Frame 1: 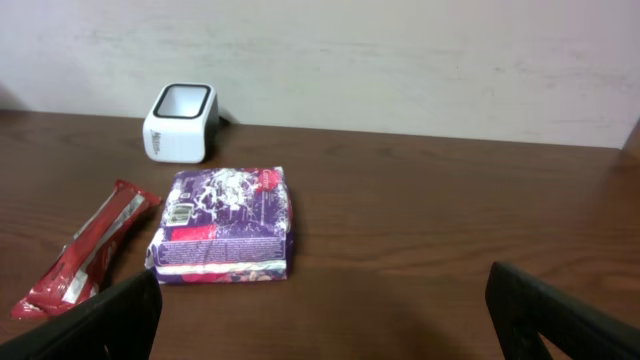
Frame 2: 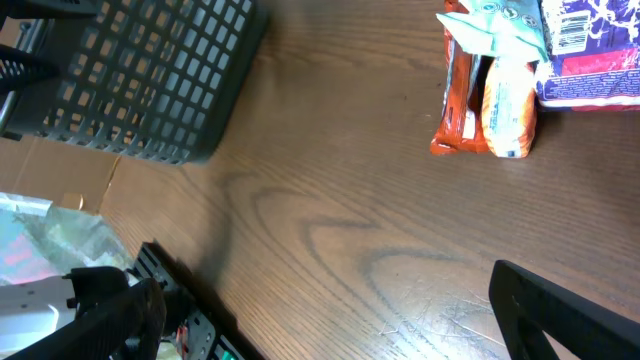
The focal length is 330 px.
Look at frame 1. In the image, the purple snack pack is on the left.
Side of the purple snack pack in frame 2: right.
